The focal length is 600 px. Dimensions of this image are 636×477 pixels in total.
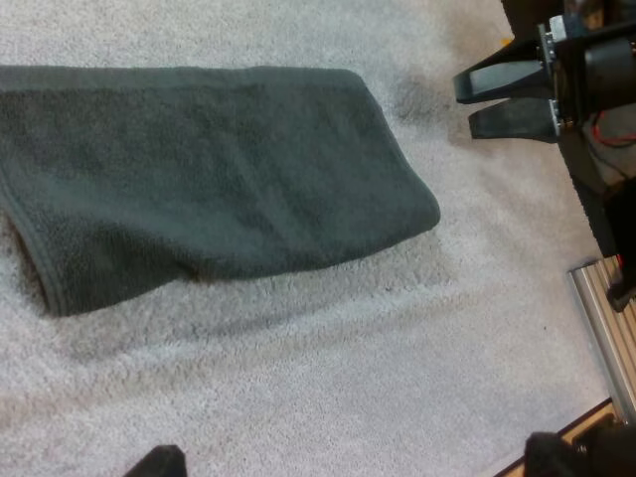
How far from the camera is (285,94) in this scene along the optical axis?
0.393 m

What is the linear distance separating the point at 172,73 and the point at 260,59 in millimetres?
65

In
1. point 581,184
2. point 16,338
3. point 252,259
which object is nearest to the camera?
point 16,338

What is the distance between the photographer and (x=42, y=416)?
267mm

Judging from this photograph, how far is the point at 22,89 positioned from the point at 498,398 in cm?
36.8

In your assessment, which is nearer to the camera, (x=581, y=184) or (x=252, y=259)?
(x=252, y=259)

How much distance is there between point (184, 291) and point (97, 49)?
0.448 ft

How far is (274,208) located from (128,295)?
4.25 inches

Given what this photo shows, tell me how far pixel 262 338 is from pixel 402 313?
0.368ft

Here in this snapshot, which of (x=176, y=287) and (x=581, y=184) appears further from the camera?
(x=581, y=184)

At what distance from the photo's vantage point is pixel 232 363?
1.074 feet

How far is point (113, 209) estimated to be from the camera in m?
0.310

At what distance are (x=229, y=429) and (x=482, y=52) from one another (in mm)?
409

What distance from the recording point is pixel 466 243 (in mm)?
477

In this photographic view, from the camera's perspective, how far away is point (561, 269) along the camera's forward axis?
1.803 feet

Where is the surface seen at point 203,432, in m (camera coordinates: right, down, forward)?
(-0.064, 0.093, 0.309)

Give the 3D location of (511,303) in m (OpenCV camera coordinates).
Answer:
(0.146, 0.044, 0.489)

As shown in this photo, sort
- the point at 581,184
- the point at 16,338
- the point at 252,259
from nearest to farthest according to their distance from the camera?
the point at 16,338 < the point at 252,259 < the point at 581,184

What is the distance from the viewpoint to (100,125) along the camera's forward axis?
32.3 cm

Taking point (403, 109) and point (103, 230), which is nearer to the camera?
point (103, 230)

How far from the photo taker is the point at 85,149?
0.316 metres

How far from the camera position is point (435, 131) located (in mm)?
484

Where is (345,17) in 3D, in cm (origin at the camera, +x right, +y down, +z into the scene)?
(1.1, -17.1, 44.7)
